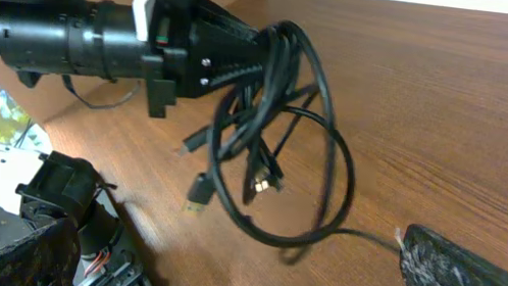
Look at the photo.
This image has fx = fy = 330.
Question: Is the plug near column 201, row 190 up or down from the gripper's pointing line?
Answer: down

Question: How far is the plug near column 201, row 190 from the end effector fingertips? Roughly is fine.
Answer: 0.14 m

